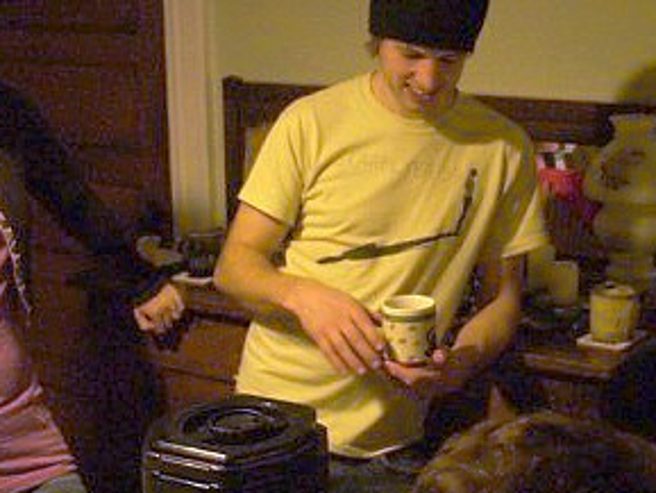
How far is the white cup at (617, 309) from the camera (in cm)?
219.9
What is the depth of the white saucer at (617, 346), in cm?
220.7
